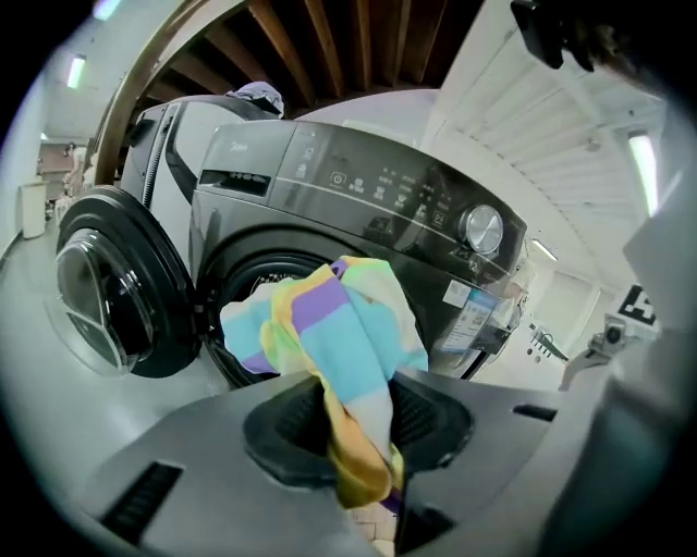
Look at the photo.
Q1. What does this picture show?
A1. A wide-angle view from a gripper shows a colourful cloth in front of an open front-loading washing machine in a room with white walls.

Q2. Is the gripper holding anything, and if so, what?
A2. Yes, it is holding a multicoloured piece of fabric between its jaws.

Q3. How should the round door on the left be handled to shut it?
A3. Make sure no fabric is in the way, then swing it on its hinge and push gently until it latches.

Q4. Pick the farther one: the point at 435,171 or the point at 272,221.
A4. The point at 272,221

